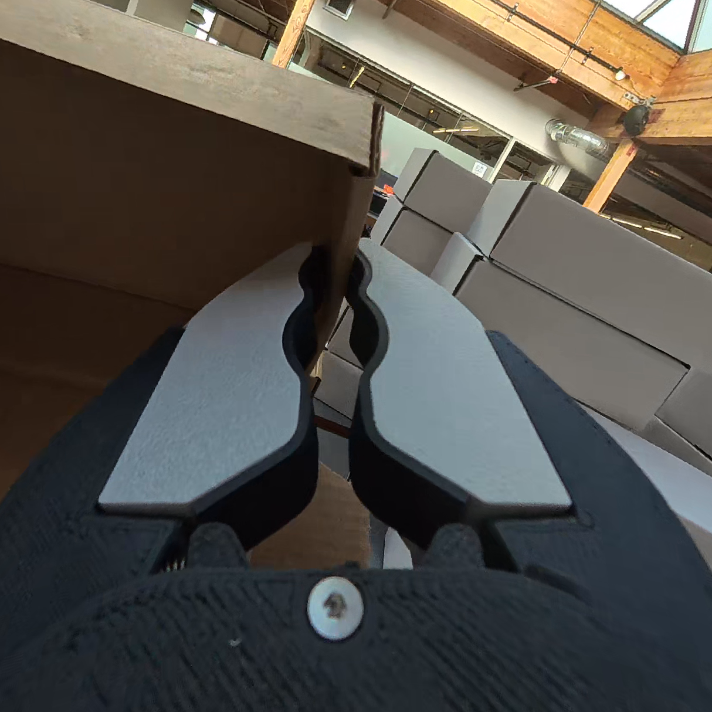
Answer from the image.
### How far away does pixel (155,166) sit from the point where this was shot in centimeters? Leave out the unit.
13.4

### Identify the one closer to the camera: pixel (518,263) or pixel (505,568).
pixel (505,568)

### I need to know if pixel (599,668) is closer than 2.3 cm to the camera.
no

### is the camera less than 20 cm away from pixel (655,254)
no

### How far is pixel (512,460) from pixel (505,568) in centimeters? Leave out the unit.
1.5

